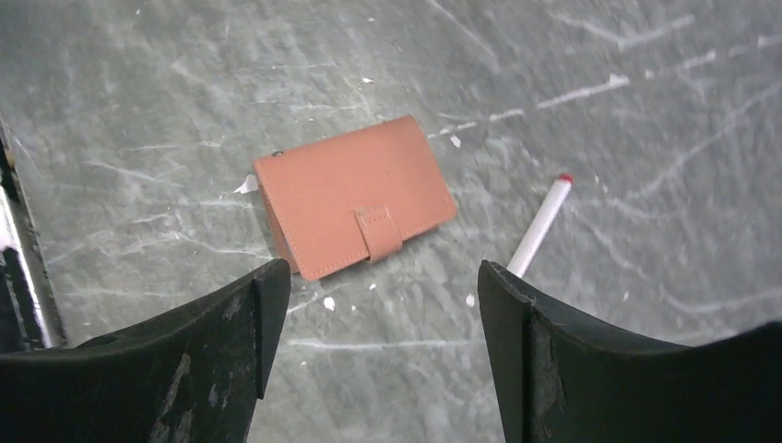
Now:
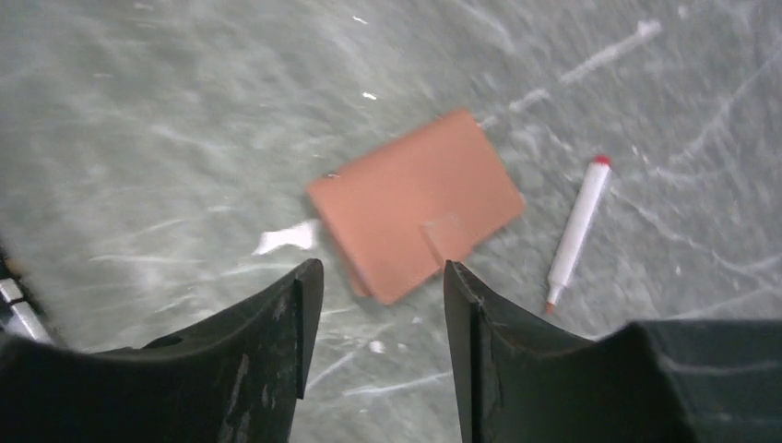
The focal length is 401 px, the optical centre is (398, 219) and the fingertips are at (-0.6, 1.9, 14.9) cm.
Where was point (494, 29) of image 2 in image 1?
[486, 52]
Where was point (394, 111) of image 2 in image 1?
[386, 97]
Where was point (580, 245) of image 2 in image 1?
[536, 249]
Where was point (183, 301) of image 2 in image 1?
[157, 218]
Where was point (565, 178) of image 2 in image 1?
[531, 189]
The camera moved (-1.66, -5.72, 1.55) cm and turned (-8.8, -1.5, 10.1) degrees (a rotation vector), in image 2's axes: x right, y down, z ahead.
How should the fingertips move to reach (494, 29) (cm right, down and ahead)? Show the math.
Same point in image 1: (486, 52)
Lens distortion: small
Without the rotation = (486, 52) rotated by (8.8, 1.5, -10.1) degrees = (466, -42)
Shift in y = -42 - 29 = -71 px
Pixels from centre = -42 - 219 = -261 px
Depth = (focal length * move down - pixels from centre * move ahead) / shift = (401 * (-5.72) - (-261) * 1.55) / (-71) = (-2293.72 - (-404.55)) / (-71) = -1889.17 / (-71) = 26.6 cm
Right of the camera = (x - centre x) * depth / focal length = (494 - 398) * 26.6 / 401 = 6.4 cm
Down from the camera = (y - centre y) * depth / focal length = (29 - 219) * 26.6 / 401 = -12.6 cm
From the fingertips = (right, down, depth) - fingertips = (6.4, -12.6, 26.6) - (-0.6, 1.9, 14.9) = (7.0, -14.5, 11.7) cm
Between the fingers? no
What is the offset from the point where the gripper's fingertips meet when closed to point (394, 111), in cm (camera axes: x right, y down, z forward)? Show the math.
Same point in image 1: (386, 97)
Lens distortion: small
Without the rotation = (386, 97) rotated by (8.8, 1.5, -10.1) degrees = (368, 30)
Shift in y = 30 - 111 = -81 px
Pixels from centre = 30 - 219 = -189 px
Depth = (focal length * move down - pixels from centre * move ahead) / shift = (401 * (-5.72) - (-189) * 1.55) / (-81) = (-2293.72 - (-292.95)) / (-81) = -2000.77 / (-81) = 24.7 cm
Right of the camera = (x - centre x) * depth / focal length = (394 - 398) * 24.7 / 401 = -0.2 cm
Down from the camera = (y - centre y) * depth / focal length = (111 - 219) * 24.7 / 401 = -6.7 cm
From the fingertips = (right, down, depth) - fingertips = (-0.2, -6.7, 24.7) - (-0.6, 1.9, 14.9) = (0.4, -8.6, 9.8) cm
Between the fingers? no
